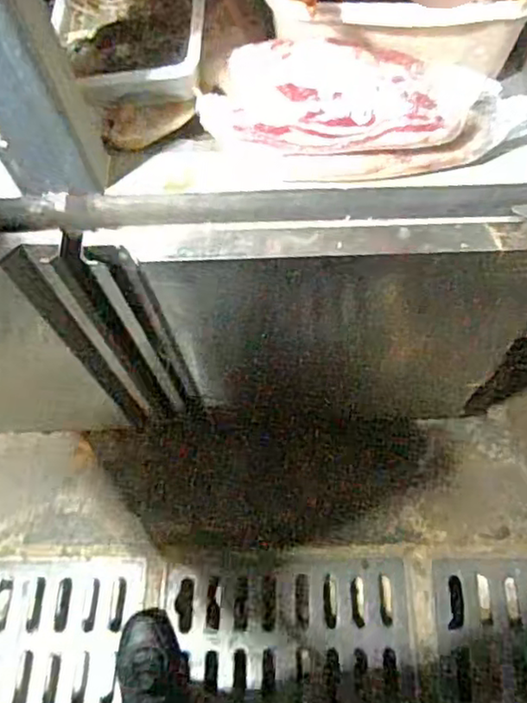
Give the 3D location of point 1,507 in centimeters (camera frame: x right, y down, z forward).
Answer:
(-56.3, 33.0, 147.2)

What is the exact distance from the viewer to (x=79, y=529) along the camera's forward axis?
145.1 centimetres

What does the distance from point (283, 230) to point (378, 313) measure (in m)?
0.801

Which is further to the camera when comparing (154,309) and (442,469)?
(442,469)

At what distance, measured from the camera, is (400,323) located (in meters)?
1.502

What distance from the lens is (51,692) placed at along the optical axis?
136.2 centimetres

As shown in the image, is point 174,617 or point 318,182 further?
point 174,617

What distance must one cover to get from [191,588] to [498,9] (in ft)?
3.967

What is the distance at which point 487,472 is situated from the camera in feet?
4.684

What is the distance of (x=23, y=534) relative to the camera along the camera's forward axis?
145.4cm

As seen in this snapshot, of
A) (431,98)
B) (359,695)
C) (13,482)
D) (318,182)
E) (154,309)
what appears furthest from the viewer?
(13,482)

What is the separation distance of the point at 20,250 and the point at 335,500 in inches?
37.41

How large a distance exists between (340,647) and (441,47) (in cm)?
116.5

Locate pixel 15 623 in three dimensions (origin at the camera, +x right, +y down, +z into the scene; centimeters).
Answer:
(-49.9, 54.7, 140.6)

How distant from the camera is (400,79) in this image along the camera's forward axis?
2.022ft

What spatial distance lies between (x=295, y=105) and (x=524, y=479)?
44.02 inches

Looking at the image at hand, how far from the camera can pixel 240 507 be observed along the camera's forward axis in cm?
146.9

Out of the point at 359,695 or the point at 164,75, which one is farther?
the point at 359,695

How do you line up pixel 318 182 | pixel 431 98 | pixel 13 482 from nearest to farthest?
1. pixel 431 98
2. pixel 318 182
3. pixel 13 482

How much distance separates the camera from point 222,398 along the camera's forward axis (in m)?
1.510

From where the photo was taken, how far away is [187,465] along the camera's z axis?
1.461 metres

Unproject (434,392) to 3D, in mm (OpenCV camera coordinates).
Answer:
(392, 90, 1472)

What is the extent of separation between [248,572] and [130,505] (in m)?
0.291
